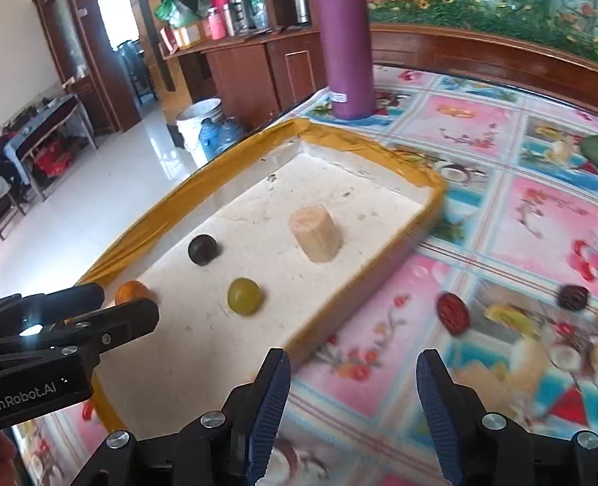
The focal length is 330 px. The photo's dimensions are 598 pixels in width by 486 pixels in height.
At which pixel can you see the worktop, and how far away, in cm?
(541, 213), 24.1 cm

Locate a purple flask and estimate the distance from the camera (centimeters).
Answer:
(344,38), 34.9 centimeters

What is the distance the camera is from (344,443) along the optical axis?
0.160m

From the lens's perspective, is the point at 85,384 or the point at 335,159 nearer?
the point at 85,384

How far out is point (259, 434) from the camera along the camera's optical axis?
7.7cm

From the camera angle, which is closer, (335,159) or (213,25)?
(335,159)

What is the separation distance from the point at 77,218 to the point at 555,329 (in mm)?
2693

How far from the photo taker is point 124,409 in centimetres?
20.0

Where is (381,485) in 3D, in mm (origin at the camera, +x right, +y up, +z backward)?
(40, -128, -137)

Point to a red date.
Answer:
(453,313)

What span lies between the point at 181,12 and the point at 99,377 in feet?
6.227

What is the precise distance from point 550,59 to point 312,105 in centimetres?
92.0

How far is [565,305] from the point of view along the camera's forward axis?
17.2 cm

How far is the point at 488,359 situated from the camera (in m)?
0.171

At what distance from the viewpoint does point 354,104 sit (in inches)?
16.03

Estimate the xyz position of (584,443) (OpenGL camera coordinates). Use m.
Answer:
(0.068, -0.048, -0.047)

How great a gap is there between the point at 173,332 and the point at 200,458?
19.4 centimetres

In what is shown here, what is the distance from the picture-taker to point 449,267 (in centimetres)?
22.5

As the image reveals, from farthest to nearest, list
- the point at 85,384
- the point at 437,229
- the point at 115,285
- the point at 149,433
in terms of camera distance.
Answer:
the point at 115,285 → the point at 437,229 → the point at 149,433 → the point at 85,384

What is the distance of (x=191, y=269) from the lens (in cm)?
28.1
